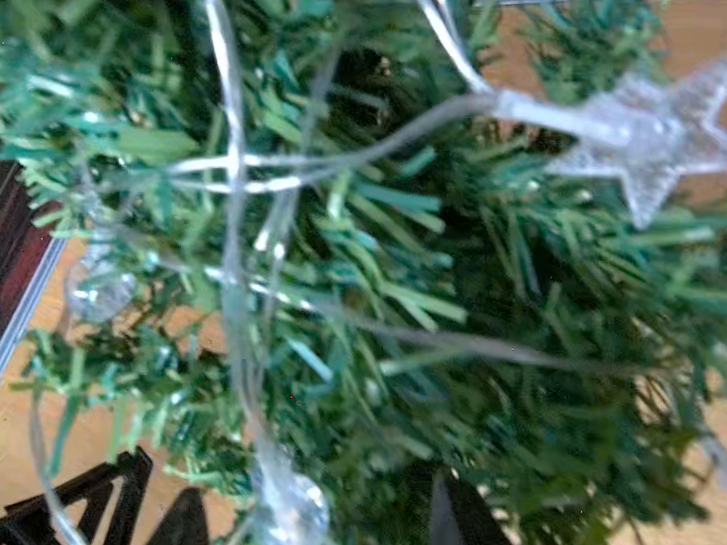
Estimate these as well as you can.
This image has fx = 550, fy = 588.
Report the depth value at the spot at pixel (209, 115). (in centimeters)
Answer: 9.3 centimeters
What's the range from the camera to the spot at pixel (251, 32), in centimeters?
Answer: 8.9 centimeters
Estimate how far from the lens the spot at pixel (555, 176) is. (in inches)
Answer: 4.4 inches
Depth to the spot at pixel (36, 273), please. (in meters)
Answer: 0.572 meters
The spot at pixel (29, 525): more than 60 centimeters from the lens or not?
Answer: Nope
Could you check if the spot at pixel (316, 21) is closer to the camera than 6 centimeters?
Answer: Nope
